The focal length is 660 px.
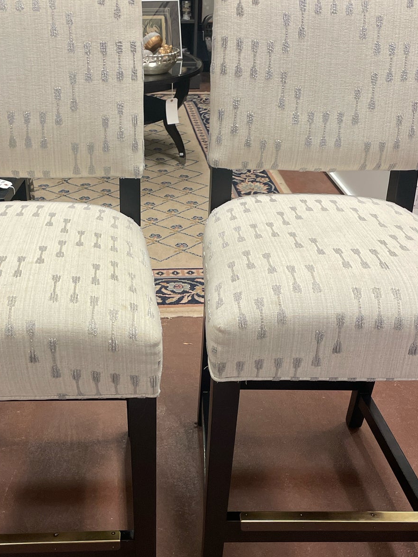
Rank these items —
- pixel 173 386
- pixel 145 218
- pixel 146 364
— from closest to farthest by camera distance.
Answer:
pixel 146 364, pixel 173 386, pixel 145 218

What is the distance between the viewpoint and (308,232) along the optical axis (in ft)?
3.44

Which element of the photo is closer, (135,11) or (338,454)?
(135,11)

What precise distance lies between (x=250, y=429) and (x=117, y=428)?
30 cm

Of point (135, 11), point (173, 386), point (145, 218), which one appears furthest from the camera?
point (145, 218)

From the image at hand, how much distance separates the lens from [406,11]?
3.78ft

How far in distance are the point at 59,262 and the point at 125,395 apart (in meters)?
0.21

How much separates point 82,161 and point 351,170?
49 centimetres

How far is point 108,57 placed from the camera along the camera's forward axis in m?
1.12

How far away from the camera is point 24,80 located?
110 centimetres

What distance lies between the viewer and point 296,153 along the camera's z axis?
121cm

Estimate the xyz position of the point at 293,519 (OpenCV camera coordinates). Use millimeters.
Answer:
(131, 376, 1031)

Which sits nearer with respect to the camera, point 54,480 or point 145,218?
point 54,480

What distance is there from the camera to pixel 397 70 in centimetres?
117

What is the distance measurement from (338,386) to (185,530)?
0.42 meters

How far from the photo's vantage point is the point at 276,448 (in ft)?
4.75

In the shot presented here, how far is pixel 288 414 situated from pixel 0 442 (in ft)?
2.18

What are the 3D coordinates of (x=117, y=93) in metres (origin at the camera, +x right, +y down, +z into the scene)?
(-0.16, -0.32, 1.13)

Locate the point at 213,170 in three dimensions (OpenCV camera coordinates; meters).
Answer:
(0.01, -0.20, 1.23)

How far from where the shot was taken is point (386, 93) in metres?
1.18

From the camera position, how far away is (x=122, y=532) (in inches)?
39.1

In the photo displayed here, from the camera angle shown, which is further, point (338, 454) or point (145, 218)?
point (145, 218)

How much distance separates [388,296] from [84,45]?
646 millimetres
